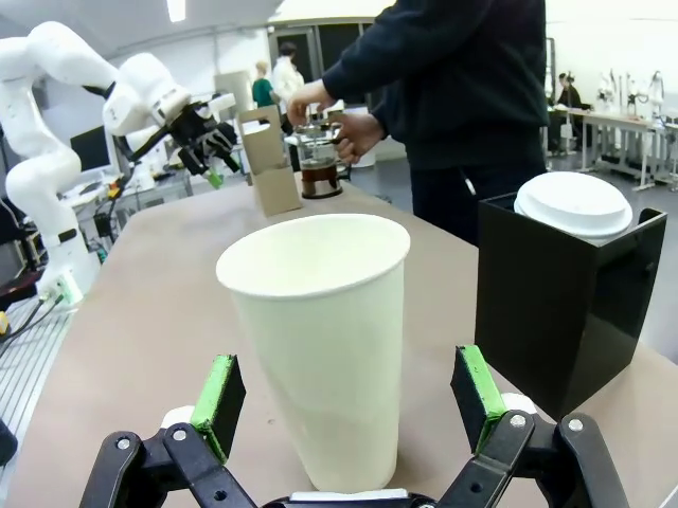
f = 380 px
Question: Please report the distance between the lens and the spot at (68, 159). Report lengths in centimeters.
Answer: 80.8 cm

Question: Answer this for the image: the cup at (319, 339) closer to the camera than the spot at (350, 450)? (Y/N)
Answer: Y

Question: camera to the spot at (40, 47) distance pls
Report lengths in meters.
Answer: 0.585 m

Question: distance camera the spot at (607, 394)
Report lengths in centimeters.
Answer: 24.6 cm

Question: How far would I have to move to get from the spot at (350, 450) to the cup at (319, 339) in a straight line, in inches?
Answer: 3.2 in

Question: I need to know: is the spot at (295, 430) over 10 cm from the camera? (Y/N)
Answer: Y

